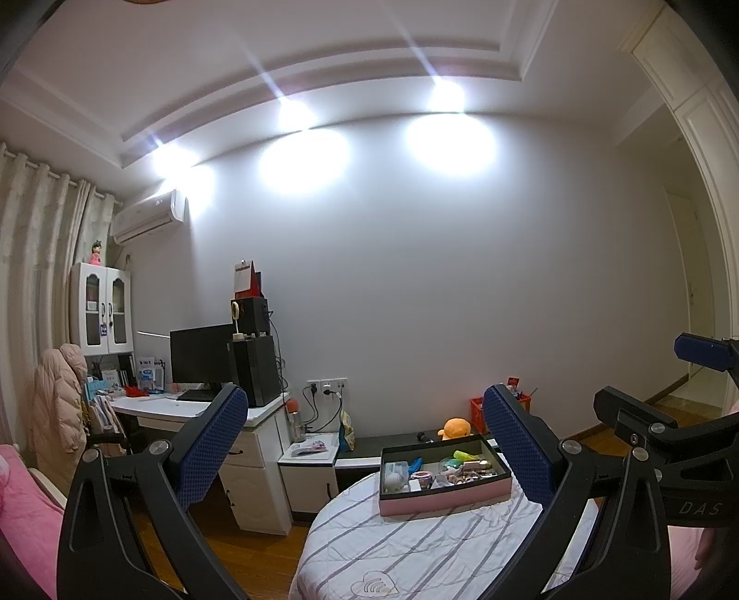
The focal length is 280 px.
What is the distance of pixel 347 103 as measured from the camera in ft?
5.251

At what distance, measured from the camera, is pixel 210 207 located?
183.1 centimetres

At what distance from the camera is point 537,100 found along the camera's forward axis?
1.456 meters

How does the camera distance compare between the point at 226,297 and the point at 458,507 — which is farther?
the point at 226,297

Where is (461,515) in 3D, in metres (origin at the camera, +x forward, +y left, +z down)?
(0.414, -0.191, 0.409)

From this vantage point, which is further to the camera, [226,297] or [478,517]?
[226,297]

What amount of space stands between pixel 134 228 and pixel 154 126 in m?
0.867

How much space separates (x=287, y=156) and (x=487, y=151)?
56.90 inches

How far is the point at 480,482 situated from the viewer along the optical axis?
451 millimetres

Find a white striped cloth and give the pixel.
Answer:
(414, 549)

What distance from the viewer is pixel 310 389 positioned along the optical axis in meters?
1.654

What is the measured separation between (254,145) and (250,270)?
3.663ft

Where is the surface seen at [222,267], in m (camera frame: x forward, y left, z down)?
(1.779, 0.962, -0.248)

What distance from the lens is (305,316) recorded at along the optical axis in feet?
5.574

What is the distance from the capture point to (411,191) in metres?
1.706

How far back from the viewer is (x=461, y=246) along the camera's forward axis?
1.656m

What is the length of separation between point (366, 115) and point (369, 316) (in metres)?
1.457

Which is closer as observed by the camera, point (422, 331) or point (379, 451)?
point (379, 451)
